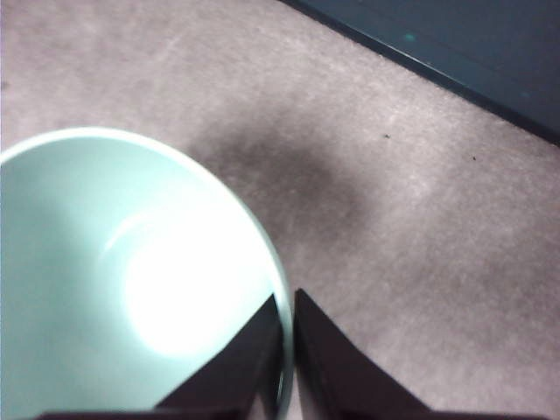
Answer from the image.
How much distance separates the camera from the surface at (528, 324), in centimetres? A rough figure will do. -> 14
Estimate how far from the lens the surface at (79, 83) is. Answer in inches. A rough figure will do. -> 8
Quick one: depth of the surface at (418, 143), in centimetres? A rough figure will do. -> 16
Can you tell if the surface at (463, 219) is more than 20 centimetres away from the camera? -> no
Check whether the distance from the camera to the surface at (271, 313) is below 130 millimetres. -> yes
